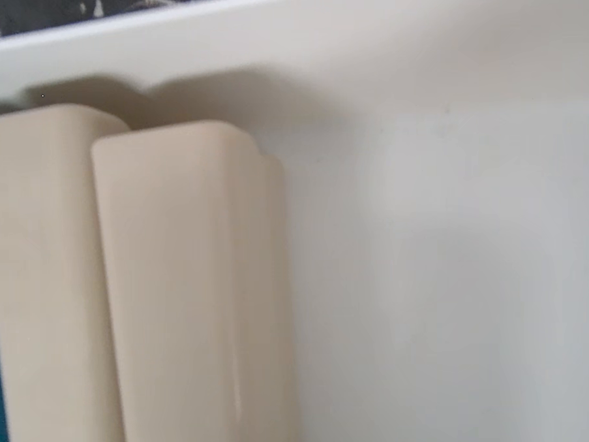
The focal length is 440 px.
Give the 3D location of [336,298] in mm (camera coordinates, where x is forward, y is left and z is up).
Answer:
(101, -10, -17)

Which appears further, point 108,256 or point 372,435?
point 372,435

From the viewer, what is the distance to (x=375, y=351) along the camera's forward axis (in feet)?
0.320

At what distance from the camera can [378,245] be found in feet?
0.323

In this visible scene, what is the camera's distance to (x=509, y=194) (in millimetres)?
89

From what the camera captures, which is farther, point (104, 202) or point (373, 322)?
point (373, 322)

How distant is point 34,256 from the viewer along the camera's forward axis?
0.264ft

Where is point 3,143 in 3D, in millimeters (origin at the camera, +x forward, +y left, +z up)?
(84, 50, 12)

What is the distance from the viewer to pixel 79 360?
3.02 inches

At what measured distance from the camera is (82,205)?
0.079m

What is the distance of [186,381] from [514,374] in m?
0.067

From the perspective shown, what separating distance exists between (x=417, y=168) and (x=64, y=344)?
75mm

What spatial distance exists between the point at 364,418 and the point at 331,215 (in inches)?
1.78

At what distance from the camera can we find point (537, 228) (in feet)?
0.285

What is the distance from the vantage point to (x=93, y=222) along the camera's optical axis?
79mm

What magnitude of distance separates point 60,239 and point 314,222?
2.00 inches

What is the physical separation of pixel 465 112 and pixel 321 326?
5.4 cm

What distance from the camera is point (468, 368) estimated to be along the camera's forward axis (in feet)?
0.297

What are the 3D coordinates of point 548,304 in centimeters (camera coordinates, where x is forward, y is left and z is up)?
(8.5, -5.3, -1.6)

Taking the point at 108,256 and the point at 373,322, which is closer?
the point at 108,256
